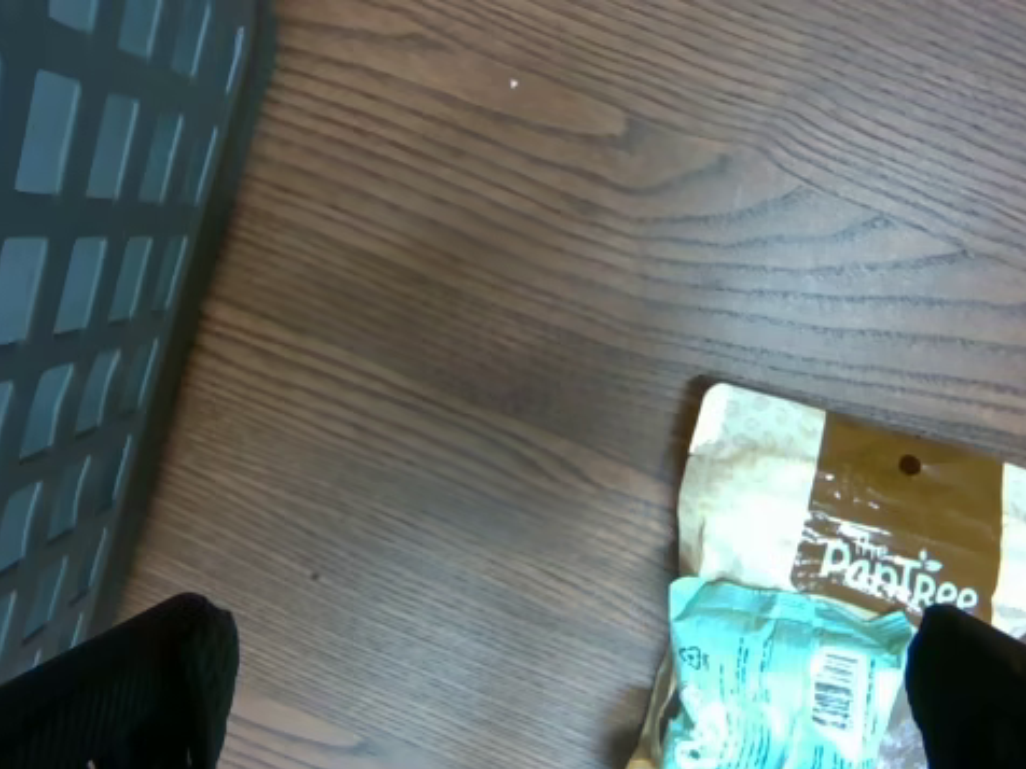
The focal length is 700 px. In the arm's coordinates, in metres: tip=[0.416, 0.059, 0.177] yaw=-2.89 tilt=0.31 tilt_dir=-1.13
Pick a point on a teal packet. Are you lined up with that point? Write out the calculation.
Teal packet: pixel (787, 666)
Spot straight below the gripper: (589, 404)
Gap right in the picture ≈ 0.070 m
Gap up in the picture ≈ -0.081 m
Picture right, in the arm's axes = (cos(yaw), sin(yaw)) = (cos(-2.89), sin(-2.89)) = (-0.969, -0.249)
Picture up, in the arm's axes = (-sin(yaw), cos(yaw)) = (0.249, -0.969)
Move = gap right * picture right + gap up * picture up = 0.070 * (-0.969, -0.249) + (-0.081) * (0.249, -0.969) = (-0.088, 0.061) m
Target = tip + move = (0.416, 0.059) + (-0.088, 0.061) = (0.328, 0.120) m
Length of the move = sqrt((-0.088)^2 + 0.061^2) = 0.107 m
Lined up (within 0.02 m)? 0.107 >= 0.02, so no
